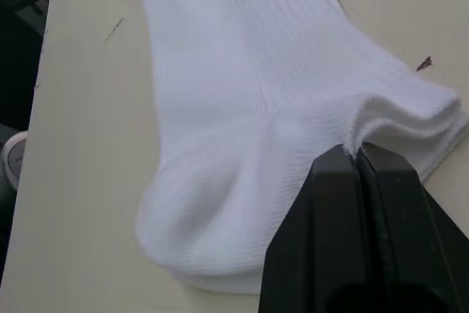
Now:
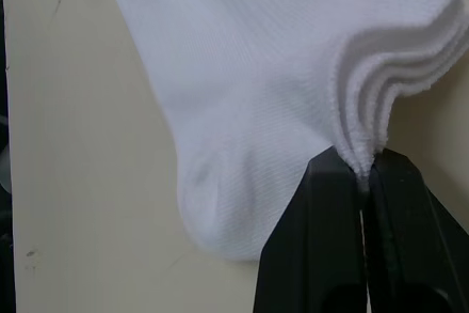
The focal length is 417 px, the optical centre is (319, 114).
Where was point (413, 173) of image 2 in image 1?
on the gripper
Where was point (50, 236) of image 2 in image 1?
[47, 302]
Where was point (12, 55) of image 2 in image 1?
[43, 70]
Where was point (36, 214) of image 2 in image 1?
[35, 268]
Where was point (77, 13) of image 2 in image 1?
[131, 44]
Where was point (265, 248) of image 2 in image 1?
on the gripper
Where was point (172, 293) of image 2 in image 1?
out of view
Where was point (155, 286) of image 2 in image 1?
out of view
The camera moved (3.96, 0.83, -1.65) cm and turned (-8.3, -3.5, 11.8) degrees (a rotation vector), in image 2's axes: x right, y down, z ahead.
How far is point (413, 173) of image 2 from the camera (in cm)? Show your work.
In image 1: it moves with the camera, so can't triangulate
Depth by eye ≈ 7.9 cm
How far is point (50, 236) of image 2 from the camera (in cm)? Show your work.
In image 1: (47, 302)
Lens distortion: small
Corrected for the turn = (47, 302) rotated by (8.3, 3.5, -11.8) degrees = (130, 272)
Parallax in x = 130 - 50 = 80 px
Pixels from centre = 130 - 319 = -189 px
Depth = (focal length * move right - pixels from centre * move ahead) / parallax = (417 * 3.96 - (-189) * (-1.65)) / 80 = (1651.32 - 311.85) / 80 = 1339.47 / 80 = 16.7 cm
